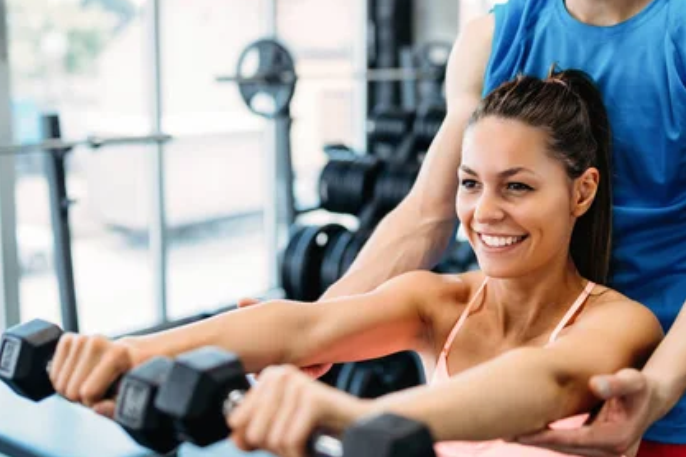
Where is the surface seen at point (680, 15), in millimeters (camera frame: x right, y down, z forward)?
(395, -250, 1048)

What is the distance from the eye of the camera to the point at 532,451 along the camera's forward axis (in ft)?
3.45

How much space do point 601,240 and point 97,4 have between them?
396 centimetres

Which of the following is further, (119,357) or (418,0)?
(418,0)

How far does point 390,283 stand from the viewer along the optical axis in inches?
47.1

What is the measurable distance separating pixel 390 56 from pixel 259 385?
20.1ft

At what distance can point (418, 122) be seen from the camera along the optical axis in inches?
183

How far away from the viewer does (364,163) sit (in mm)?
3741

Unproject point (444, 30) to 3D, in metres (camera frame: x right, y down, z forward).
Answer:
(0.78, -1.52, 6.80)

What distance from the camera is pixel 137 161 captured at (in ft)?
16.2

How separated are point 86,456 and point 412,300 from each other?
45.2 inches

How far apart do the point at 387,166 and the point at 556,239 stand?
2686 mm

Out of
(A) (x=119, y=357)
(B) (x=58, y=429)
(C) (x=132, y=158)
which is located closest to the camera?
(A) (x=119, y=357)

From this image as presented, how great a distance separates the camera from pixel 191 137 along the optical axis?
4.89 m

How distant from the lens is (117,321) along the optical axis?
4948 mm

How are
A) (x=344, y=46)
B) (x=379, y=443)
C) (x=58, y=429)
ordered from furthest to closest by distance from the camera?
1. (x=344, y=46)
2. (x=58, y=429)
3. (x=379, y=443)

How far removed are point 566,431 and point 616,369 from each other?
8.1 inches

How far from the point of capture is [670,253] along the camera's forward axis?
3.67 feet

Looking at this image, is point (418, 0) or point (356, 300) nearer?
point (356, 300)

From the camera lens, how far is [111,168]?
5.01 meters

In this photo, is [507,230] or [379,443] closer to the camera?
[379,443]

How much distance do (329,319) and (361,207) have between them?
8.72 feet

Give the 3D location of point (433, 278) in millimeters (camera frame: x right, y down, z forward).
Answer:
(123, 68, 1219)
